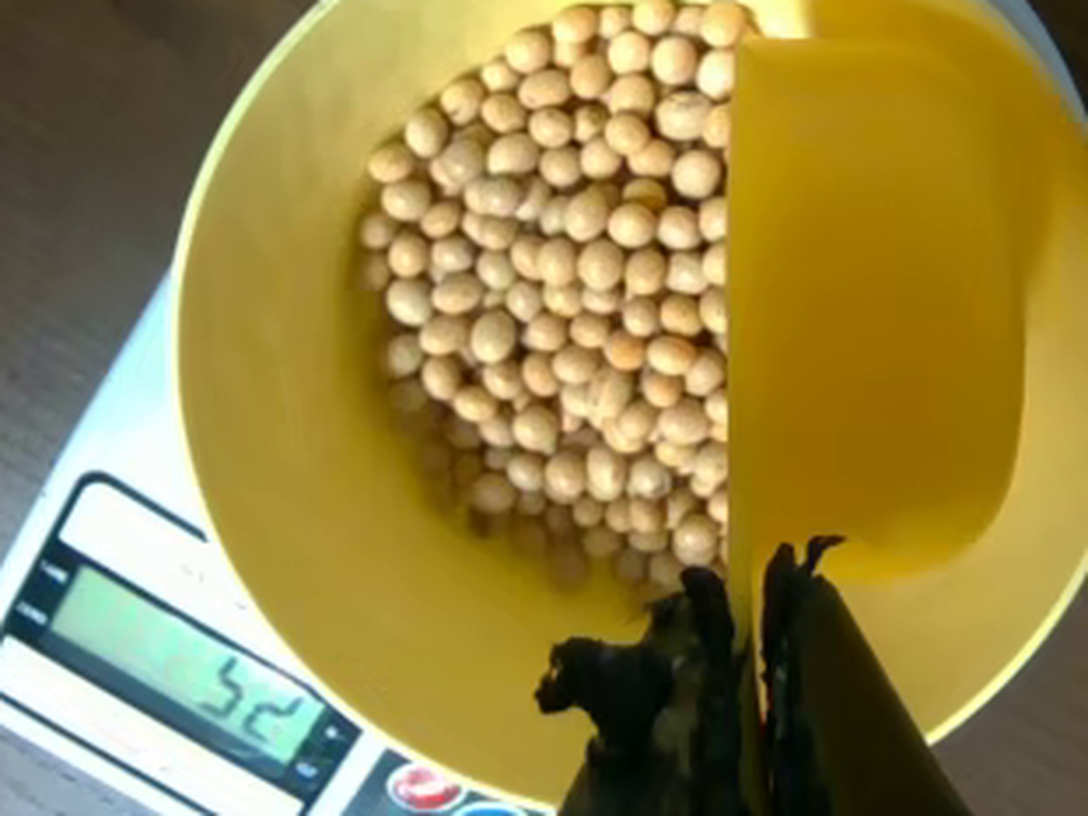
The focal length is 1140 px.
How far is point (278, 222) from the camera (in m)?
0.148
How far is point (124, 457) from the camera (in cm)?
20.3
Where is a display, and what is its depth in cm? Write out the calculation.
Location: (176, 660)
Edges: (67, 596), (303, 734)
Span in pixels = √((303 − 67)² + (734 − 596)²) = 273 px
Real span ≈ 5.1 cm
Depth = focal length × real span / span in pixels = 1140 × 5.1 / 273 = 21.3 cm
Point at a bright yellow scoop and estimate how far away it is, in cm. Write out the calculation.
Location: (876, 239)
Edges: (878, 43), (878, 576)
Span in pixels = 576 − 43 = 533 px
Real span ≈ 5.8 cm
Depth = focal length × real span / span in pixels = 1140 × 5.8 / 533 = 12.4 cm
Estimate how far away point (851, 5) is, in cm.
15.0
